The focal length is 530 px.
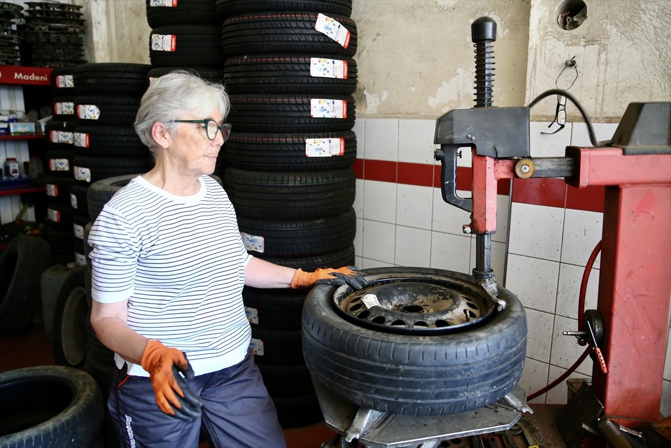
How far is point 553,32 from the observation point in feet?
7.28

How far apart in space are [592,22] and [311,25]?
1.24 metres

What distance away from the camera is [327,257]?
9.24 ft

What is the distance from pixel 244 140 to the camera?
2.70 metres

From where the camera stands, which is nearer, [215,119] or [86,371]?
[215,119]

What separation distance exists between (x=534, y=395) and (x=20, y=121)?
480 centimetres

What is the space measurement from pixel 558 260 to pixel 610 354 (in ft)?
2.76

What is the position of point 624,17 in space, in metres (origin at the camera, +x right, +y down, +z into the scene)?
(1.13, -0.81, 2.07)

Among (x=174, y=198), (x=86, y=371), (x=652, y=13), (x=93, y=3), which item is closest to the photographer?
(x=174, y=198)

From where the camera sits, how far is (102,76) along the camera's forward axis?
343cm

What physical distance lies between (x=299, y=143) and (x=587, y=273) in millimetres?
1450

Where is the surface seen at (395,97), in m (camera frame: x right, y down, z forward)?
(0.34, -0.71, 2.96)

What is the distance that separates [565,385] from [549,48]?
5.07ft

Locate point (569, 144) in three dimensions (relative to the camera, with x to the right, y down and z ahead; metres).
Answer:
(1.01, -0.34, 2.28)

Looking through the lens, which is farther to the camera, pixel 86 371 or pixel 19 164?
pixel 19 164

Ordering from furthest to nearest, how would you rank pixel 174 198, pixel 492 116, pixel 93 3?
pixel 93 3
pixel 174 198
pixel 492 116

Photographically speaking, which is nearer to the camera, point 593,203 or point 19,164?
point 593,203

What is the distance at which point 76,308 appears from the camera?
3445mm

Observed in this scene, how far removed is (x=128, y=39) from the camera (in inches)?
181

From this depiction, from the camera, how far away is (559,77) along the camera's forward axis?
7.37 feet

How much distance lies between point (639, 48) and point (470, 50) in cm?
78

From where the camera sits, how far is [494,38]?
145 centimetres

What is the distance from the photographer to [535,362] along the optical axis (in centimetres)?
256
